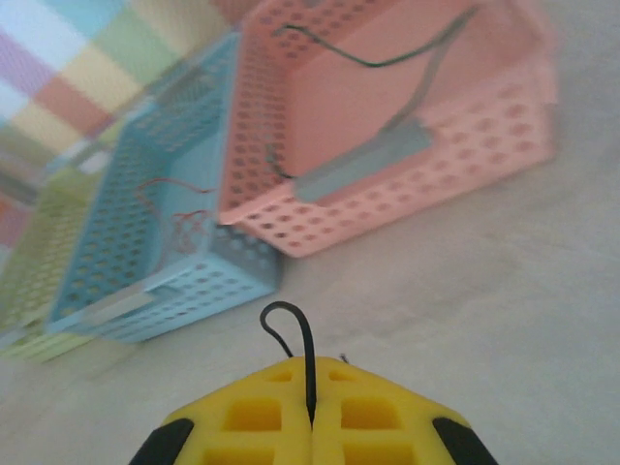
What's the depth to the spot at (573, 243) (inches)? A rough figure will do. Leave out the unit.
8
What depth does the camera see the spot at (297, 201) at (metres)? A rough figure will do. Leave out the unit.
0.24
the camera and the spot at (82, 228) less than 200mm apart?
No.
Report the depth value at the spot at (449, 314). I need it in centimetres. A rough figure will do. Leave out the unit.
22
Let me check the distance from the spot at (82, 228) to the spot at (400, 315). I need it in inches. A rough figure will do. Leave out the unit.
13
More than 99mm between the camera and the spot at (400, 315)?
Yes.
